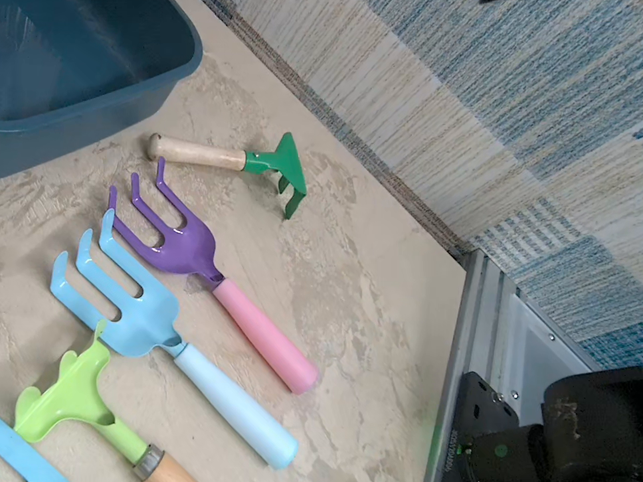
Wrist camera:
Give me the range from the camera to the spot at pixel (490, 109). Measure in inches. 24.5 in
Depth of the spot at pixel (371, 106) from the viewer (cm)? 65.5 cm
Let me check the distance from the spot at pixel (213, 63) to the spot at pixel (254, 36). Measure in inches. 6.5 in
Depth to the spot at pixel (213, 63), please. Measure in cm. 51.3 cm
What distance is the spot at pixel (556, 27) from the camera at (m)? 0.568 m
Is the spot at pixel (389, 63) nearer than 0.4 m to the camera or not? no
